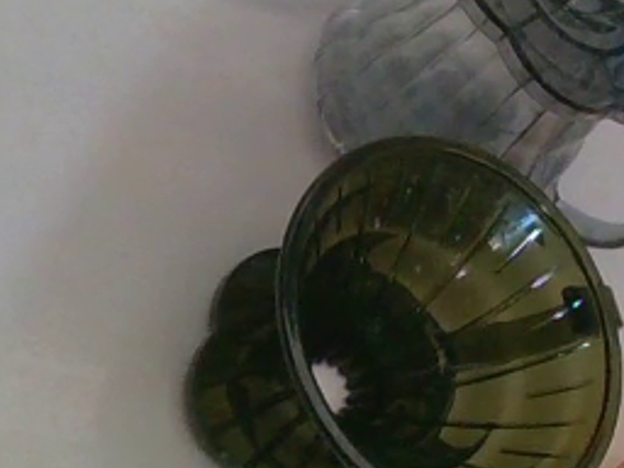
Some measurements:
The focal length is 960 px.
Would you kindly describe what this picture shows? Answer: A dark green, see-through cone-shaped dripper sits on a pale surface beside a clear, ridged item with a handle.
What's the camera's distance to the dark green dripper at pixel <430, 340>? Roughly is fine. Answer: 307mm
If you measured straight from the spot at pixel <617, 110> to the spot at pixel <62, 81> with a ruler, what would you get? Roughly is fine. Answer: 177mm
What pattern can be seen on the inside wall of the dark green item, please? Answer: Its inside wall has raised lines running from the rim toward the hole at the bottom.
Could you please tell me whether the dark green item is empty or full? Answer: Empty
